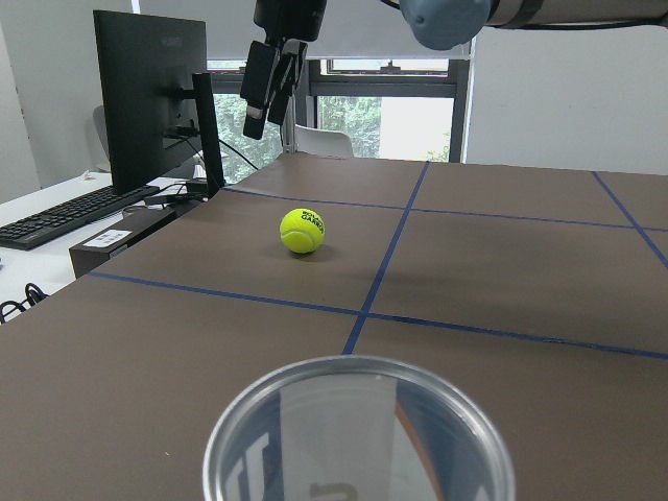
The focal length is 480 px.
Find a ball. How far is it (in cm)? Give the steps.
Position in the image: (303, 227)
Edge pixels: (280, 230), (324, 230)
Span in pixels = 324 − 280 = 44 px
Actual span ≈ 6.6 cm
Depth = focal length × actual span / span in pixels = 480 × 6.6 / 44 = 72.0 cm
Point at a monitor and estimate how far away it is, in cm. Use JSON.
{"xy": [151, 56], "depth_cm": 95.8}
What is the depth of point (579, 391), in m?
0.458
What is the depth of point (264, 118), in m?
0.562
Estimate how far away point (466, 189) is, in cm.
104.4
